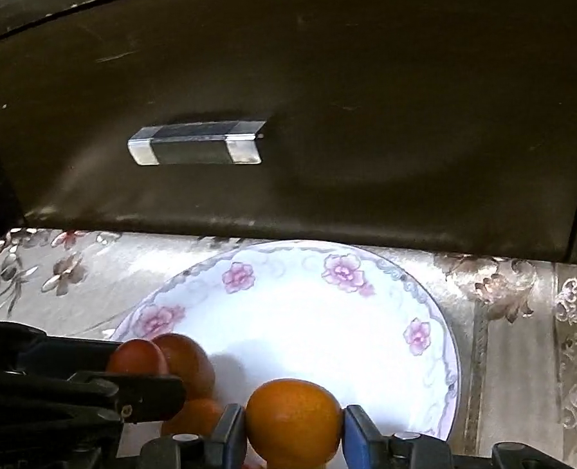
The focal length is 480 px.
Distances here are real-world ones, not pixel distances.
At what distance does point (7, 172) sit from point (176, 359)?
282 millimetres

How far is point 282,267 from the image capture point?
0.272 m

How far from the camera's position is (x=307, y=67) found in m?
0.239

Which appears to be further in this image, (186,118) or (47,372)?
(186,118)

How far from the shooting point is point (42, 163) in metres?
0.349

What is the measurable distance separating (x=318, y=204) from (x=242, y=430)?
186 millimetres

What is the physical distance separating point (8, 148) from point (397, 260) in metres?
0.325

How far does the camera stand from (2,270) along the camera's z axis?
0.363m

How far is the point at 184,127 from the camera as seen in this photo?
0.919 feet

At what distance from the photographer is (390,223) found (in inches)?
11.02

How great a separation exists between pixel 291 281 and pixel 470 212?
0.109 meters

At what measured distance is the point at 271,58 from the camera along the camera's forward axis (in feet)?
0.793

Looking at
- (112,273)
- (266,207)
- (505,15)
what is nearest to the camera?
(505,15)

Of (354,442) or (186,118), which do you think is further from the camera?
(186,118)

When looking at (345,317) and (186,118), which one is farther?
(186,118)

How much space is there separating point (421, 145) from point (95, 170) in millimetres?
231

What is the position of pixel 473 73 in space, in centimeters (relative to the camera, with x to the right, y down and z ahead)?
(8.8, -8.0, 21.0)

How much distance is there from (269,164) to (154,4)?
118 millimetres

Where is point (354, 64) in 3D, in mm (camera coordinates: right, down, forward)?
(32, -87, 230)

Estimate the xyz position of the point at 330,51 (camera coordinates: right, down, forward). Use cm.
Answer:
(2.1, -9.3, 22.9)

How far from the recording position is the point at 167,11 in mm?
240

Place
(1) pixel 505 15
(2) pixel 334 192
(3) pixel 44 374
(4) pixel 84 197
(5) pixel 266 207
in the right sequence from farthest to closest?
1. (4) pixel 84 197
2. (5) pixel 266 207
3. (2) pixel 334 192
4. (1) pixel 505 15
5. (3) pixel 44 374

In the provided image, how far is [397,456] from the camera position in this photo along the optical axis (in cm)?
9.1
